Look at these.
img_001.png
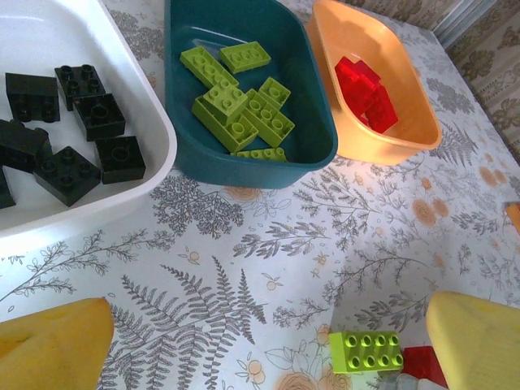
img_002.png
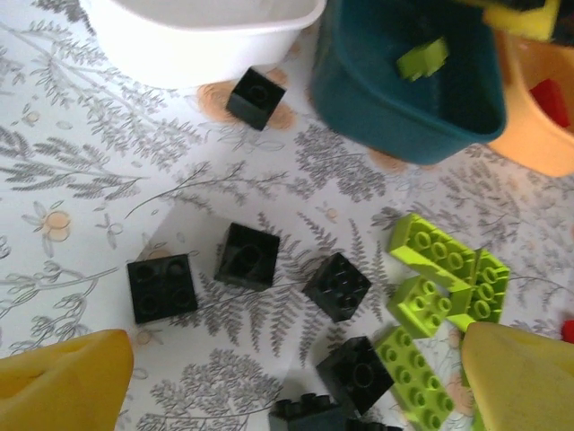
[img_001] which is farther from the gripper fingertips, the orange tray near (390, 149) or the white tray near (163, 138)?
The orange tray.

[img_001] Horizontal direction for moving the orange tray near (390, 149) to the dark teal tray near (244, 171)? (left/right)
Left.

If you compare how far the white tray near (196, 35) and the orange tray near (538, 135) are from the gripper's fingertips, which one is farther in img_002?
The orange tray.

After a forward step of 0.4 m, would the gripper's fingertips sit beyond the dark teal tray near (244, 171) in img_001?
Yes.

